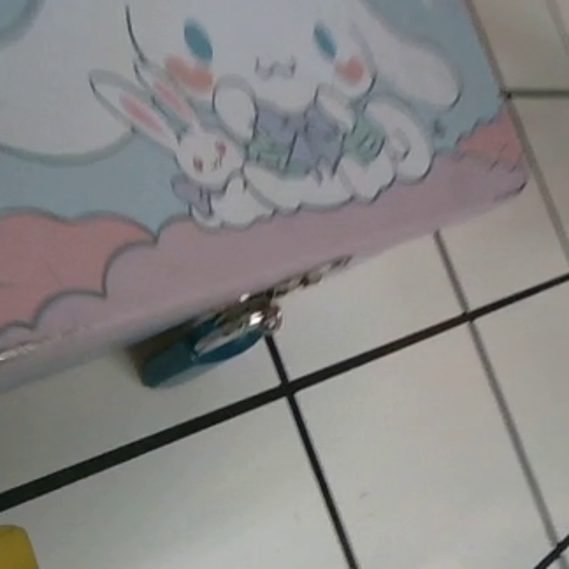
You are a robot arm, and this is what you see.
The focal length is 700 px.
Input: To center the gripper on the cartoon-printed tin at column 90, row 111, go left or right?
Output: left
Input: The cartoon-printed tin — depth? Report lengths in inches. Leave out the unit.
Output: 4
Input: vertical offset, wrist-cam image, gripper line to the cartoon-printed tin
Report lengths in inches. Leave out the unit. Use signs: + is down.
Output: -2
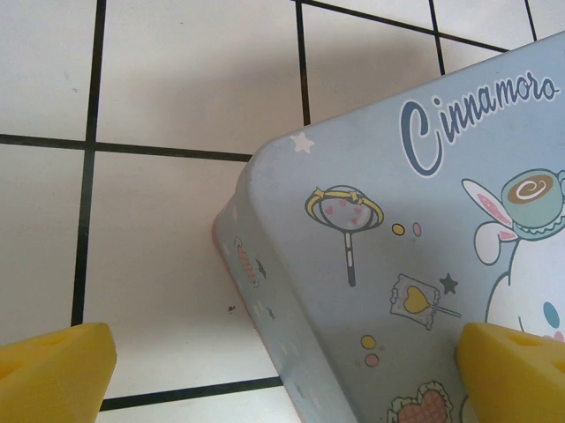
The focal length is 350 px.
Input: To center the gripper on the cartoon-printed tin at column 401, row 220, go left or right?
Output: right
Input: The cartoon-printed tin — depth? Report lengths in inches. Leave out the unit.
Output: 4
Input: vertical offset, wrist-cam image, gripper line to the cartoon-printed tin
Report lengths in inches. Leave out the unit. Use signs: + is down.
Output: -1
